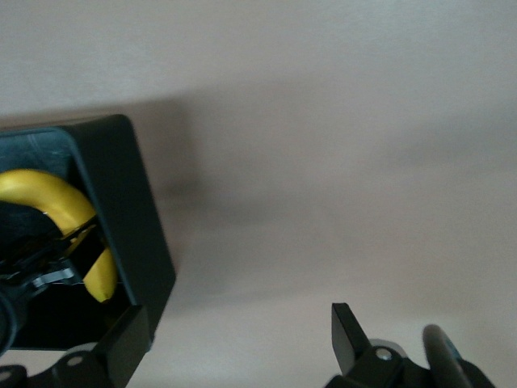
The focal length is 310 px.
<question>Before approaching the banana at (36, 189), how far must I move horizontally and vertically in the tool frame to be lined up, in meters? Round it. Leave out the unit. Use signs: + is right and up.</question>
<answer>-0.18, 0.05</answer>
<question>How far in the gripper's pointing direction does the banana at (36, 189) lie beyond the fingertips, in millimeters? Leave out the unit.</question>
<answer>108</answer>
